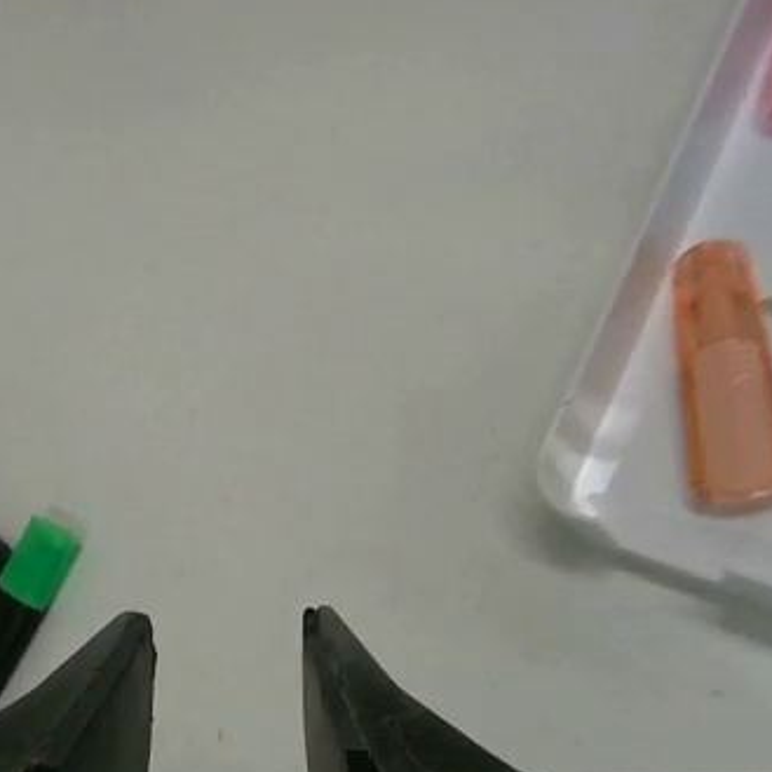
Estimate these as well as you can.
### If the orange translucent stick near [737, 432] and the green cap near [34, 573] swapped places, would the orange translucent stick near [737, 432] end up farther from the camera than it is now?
Yes

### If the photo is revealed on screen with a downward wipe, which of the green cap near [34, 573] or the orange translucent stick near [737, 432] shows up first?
The orange translucent stick

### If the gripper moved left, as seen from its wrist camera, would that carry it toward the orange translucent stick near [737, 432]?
No

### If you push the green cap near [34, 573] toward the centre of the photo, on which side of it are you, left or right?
Left

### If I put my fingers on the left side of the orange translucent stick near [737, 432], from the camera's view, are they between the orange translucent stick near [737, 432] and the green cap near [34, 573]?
Yes

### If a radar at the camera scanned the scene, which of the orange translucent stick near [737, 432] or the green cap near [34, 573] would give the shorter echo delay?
The orange translucent stick

